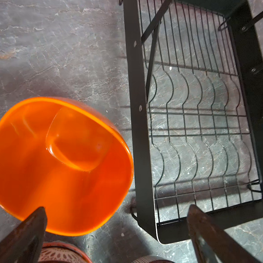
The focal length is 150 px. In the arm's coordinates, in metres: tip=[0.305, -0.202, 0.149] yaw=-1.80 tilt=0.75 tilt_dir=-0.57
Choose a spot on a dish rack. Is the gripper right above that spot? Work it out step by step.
Dish rack: at (138, 134)
Spot straight below the gripper: (87, 187)
Error right in the picture ≈ 0.063 m
Error up in the picture ≈ 0.069 m
Picture right, in the arm's axes = (cos(yaw), sin(yaw)) = (cos(-1.80), sin(-1.80)) = (-0.227, -0.974)
Picture up, in the arm's axes = (-sin(yaw), cos(yaw)) = (0.974, -0.227)
Move = error right × picture right + error up × picture up = 0.063 × (-0.227, -0.974) + 0.069 × (0.974, -0.227) = (0.053, -0.077) m
Target = tip + move = (0.305, -0.202) + (0.053, -0.077) = (0.358, -0.279) m
Length of the move = √(0.053² + (-0.077)²) = 0.093 m
Lined up (within 0.02 m)? 0.093 ≥ 0.02, so no
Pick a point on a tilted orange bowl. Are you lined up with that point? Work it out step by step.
Tilted orange bowl: at (57, 166)
Spot straight below the gripper: (87, 187)
Error right in the picture ≈ -0.042 m
Error up in the picture ≈ 0.028 m
Picture right, in the arm's axes = (cos(yaw), sin(yaw)) = (cos(-1.80), sin(-1.80)) = (-0.227, -0.974)
Picture up, in the arm's axes = (-sin(yaw), cos(yaw)) = (0.974, -0.227)
Move = error right × picture right + error up × picture up = -0.042 × (-0.227, -0.974) + 0.028 × (0.974, -0.227) = (0.037, 0.035) m
Target = tip + move = (0.305, -0.202) + (0.037, 0.035) = (0.342, -0.167) m
Length of the move = √(0.037² + 0.035²) = 0.051 m
Lined up (within 0.02 m)? 0.051 ≥ 0.02, so no
